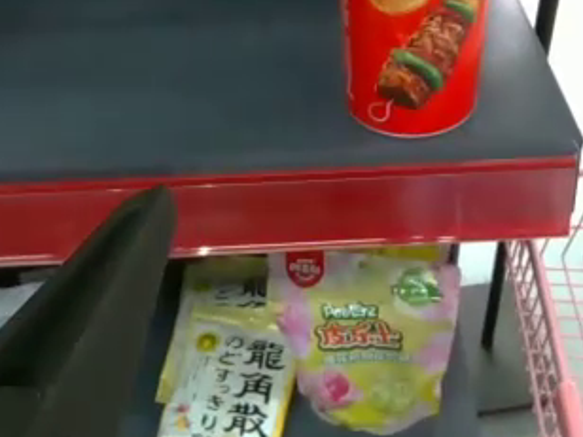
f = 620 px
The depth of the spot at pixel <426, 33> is 254mm.
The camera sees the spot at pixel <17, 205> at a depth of 301mm.
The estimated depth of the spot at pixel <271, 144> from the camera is 299mm.
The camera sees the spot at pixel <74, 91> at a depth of 348mm.
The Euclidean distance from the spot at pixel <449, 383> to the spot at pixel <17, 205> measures 539mm.
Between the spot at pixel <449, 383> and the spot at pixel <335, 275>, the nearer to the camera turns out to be the spot at pixel <335, 275>.
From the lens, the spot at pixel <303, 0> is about 404mm away.
